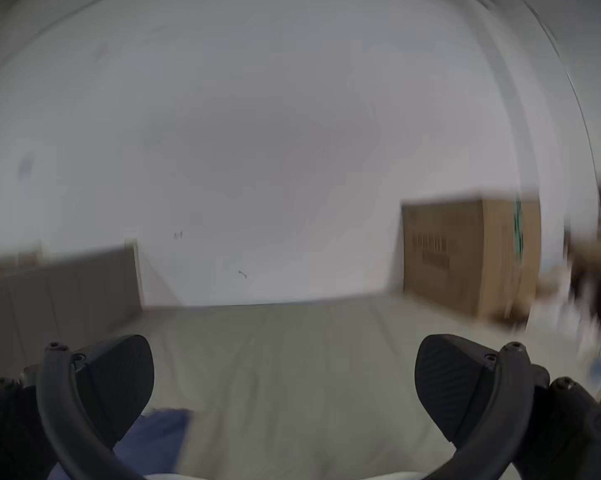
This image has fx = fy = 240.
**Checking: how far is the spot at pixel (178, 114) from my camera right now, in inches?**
41.8

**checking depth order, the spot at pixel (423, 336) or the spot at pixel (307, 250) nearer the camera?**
spot at pixel (423, 336)

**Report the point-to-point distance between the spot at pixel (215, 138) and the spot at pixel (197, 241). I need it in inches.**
21.9

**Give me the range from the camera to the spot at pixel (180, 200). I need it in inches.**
44.1

